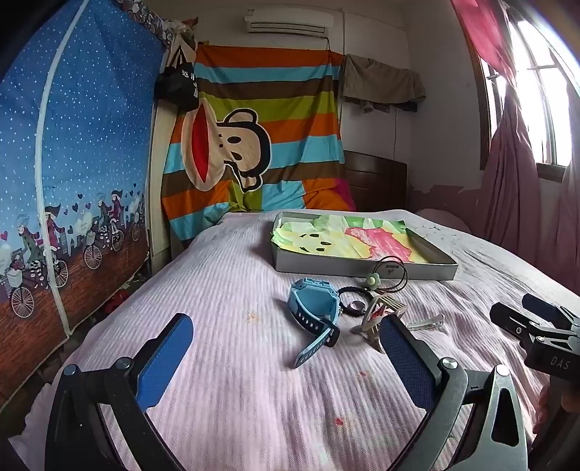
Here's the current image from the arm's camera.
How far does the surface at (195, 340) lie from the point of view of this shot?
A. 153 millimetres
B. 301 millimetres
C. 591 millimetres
A
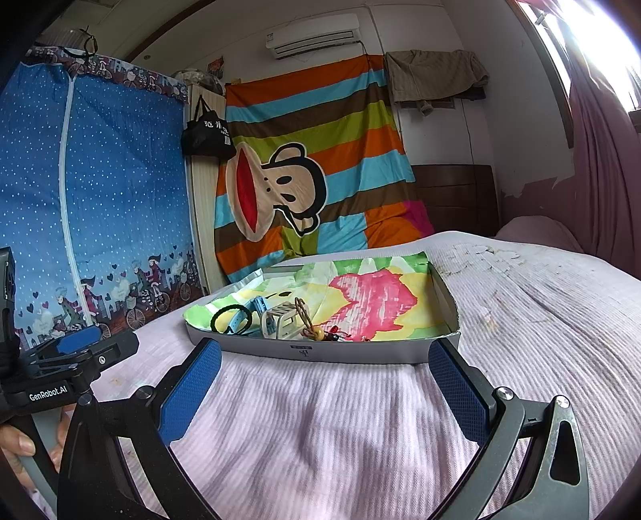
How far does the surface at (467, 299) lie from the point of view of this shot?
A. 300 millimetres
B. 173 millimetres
A
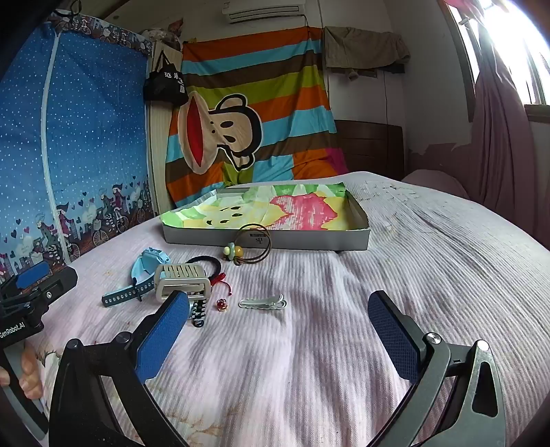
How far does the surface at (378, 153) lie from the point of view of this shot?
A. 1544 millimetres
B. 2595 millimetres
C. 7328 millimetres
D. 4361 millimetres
A
